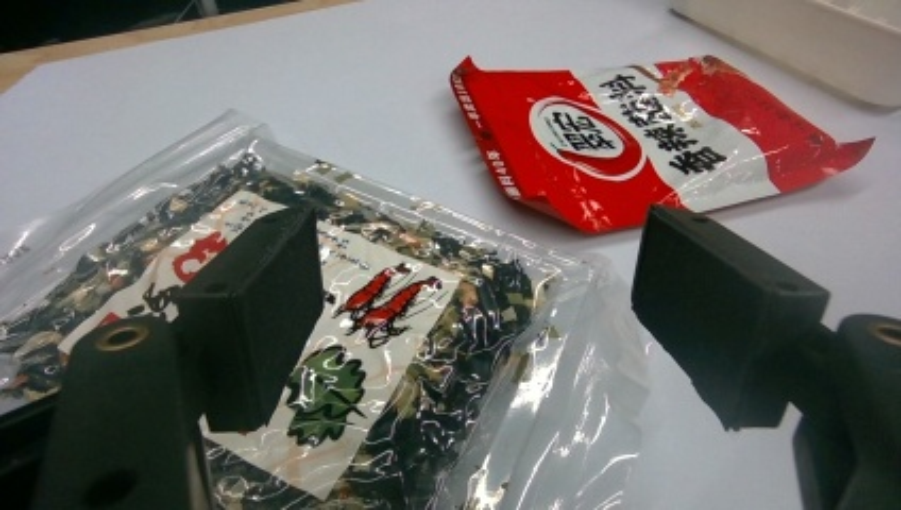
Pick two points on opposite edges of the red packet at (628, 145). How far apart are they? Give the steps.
Physical span ≈ 22.5 cm
Opposite edges: (479, 147), (872, 143)
Apparent span = sqrt((872 - 479)^2 + (147 - 143)^2) = 393 px
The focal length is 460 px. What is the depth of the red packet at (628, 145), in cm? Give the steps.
Distance from the camera = focal length * physical span / apparent span = 460 * 22.5 / 393 = 26.3 cm
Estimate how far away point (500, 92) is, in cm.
30.4
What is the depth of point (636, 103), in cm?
30.8
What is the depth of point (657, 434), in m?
0.17
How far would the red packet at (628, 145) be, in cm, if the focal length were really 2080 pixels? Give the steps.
Distance from the camera = focal length * physical span / apparent span = 2080 * 22.5 / 393 = 119.1 cm
